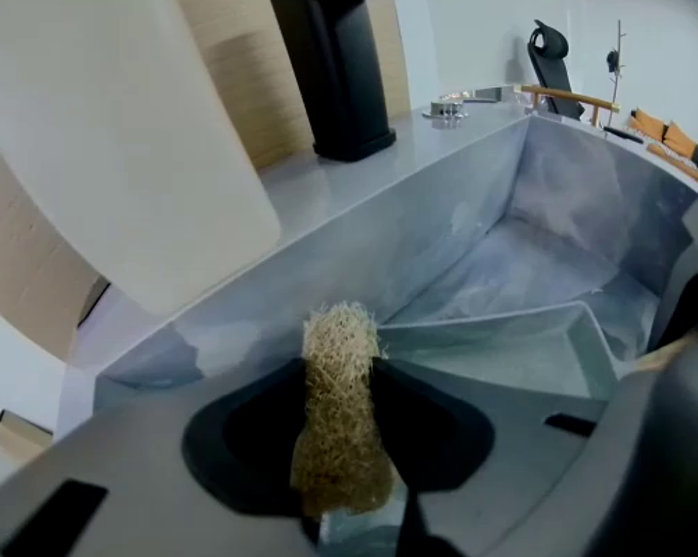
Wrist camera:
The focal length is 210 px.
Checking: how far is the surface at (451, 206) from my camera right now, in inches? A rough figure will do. around 6 in
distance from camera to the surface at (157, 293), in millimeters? around 61 mm
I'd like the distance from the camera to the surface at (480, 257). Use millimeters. around 218 mm
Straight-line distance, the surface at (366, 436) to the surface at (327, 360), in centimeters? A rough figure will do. around 4 cm
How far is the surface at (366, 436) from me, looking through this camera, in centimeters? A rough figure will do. around 8 cm
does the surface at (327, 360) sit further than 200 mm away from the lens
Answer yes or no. no
